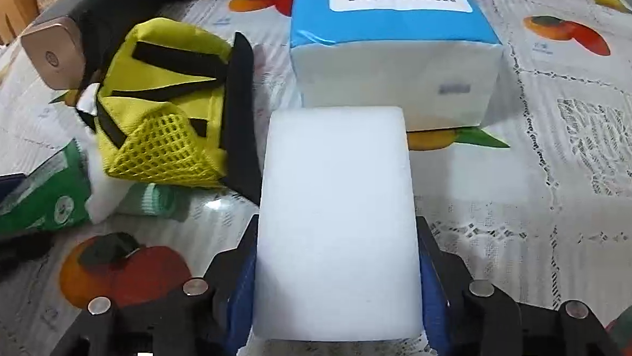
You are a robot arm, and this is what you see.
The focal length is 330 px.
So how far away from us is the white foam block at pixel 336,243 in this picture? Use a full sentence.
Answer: The z-distance from the camera to the white foam block at pixel 336,243 is 9.3 cm.
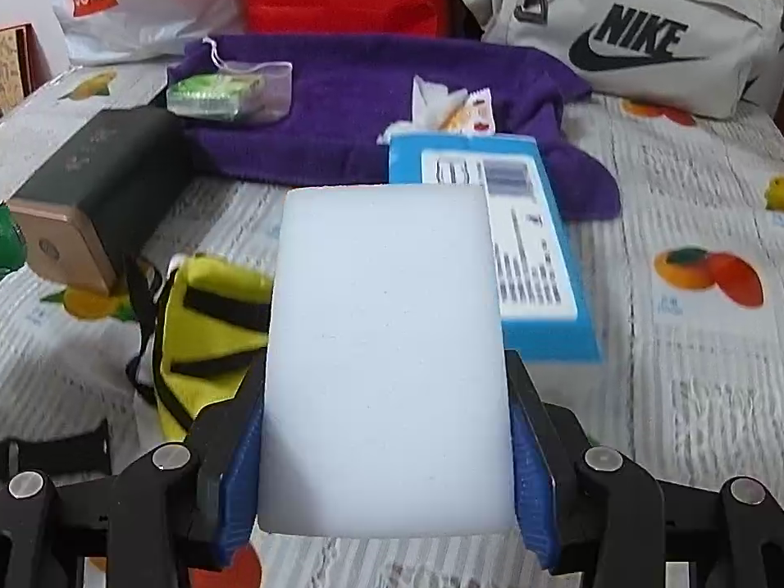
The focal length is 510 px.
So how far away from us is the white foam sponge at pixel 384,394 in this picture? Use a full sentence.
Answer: The z-distance from the camera to the white foam sponge at pixel 384,394 is 9.3 cm.
